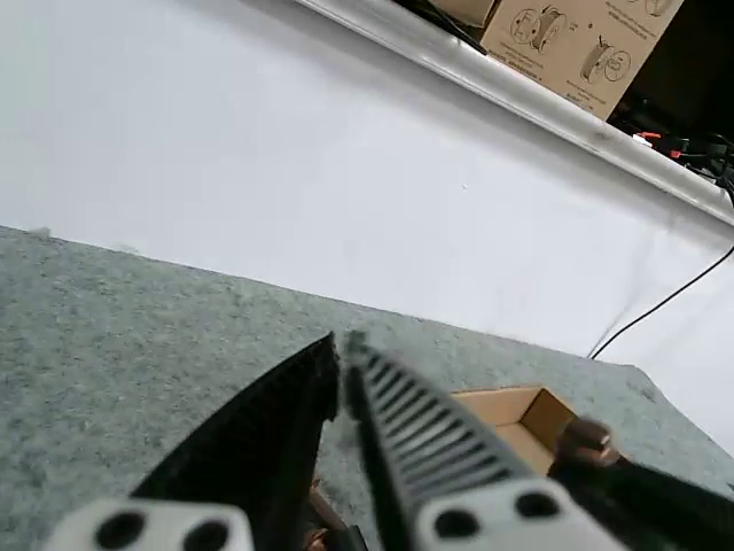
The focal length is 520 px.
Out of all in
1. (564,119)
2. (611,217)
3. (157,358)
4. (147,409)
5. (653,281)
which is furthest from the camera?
(653,281)

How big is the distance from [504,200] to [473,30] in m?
0.179

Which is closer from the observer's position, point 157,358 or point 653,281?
point 157,358

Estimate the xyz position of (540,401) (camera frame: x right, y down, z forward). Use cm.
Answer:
(15.1, 10.8, 45.3)

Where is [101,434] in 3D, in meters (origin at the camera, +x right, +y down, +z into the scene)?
(-0.135, 0.079, 0.262)

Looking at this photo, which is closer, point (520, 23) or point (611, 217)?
point (520, 23)

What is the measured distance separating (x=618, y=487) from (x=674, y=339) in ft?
2.212

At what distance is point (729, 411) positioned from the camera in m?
0.878

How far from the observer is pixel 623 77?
48.5cm

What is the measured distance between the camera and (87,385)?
0.941ft

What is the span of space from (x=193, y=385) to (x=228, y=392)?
0.023 m

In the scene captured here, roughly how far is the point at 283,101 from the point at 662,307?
1.896 feet

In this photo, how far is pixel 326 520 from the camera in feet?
0.876

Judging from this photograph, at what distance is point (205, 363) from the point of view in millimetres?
347

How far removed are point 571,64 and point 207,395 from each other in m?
0.411

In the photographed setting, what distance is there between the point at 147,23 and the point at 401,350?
0.334 meters

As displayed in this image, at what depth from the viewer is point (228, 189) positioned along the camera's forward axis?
17.13 inches

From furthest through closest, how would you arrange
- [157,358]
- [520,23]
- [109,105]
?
[520,23] → [109,105] → [157,358]

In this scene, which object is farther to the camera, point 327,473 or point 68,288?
point 68,288

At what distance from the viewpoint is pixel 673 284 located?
2.298ft

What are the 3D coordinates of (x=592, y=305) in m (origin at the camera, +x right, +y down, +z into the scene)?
(0.290, 0.037, 0.671)

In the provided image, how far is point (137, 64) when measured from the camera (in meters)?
0.369

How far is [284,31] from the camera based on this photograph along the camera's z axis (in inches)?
15.39
